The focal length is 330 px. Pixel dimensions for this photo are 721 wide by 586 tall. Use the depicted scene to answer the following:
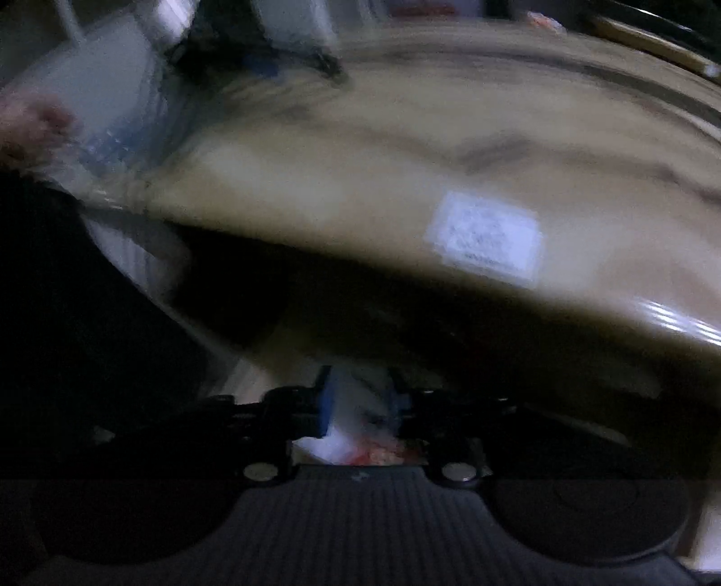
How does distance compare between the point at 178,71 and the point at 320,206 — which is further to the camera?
the point at 178,71

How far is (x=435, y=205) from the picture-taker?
16.6 cm

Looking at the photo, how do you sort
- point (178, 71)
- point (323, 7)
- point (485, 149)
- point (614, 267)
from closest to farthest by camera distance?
point (614, 267) → point (485, 149) → point (178, 71) → point (323, 7)

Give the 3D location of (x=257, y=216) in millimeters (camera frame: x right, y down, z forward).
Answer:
(-62, -46, 192)

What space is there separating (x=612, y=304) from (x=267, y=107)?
369mm

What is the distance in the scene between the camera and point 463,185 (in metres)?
0.172

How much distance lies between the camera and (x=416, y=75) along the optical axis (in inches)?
11.96

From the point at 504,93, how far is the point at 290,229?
0.233 meters

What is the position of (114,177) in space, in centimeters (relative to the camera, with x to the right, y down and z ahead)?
(-32.7, -15.4, 34.0)

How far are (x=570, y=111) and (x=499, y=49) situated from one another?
9.39 inches

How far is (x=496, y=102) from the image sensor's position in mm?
235

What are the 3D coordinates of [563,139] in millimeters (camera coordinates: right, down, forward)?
(142, -108, 187)

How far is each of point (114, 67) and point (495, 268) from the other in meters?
2.277

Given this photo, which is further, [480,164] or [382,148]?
[382,148]

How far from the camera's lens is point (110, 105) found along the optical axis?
4.232ft

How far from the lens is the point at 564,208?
0.148 metres

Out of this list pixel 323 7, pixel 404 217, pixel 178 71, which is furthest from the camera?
pixel 323 7

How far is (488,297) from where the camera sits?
137 millimetres

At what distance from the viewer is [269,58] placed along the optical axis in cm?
23.4

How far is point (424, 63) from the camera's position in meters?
0.334

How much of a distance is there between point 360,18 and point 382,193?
4.358 ft

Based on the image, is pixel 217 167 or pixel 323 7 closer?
pixel 217 167

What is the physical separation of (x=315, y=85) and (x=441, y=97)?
6.71 inches
